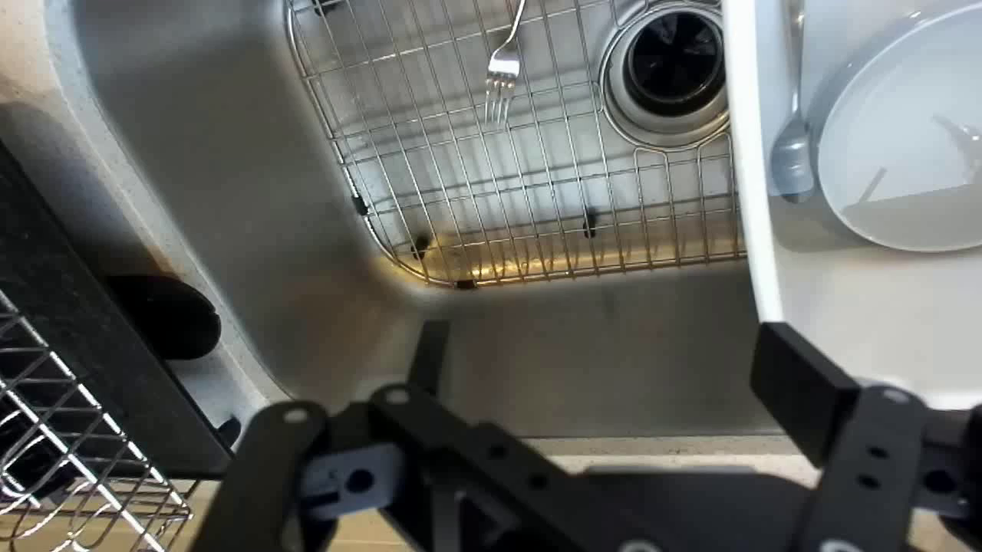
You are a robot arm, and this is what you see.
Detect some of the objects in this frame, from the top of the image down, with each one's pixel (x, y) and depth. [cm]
silver fork: [504, 66], 49.2 cm
black sink drain: [673, 66], 47.6 cm
metal wire dish rack: [396, 88], 53.5 cm
white plate: [897, 130], 39.9 cm
stainless steel sink: [334, 173], 58.3 cm
metal spoon: [792, 175], 44.5 cm
metal wire dish rack: [70, 478], 46.9 cm

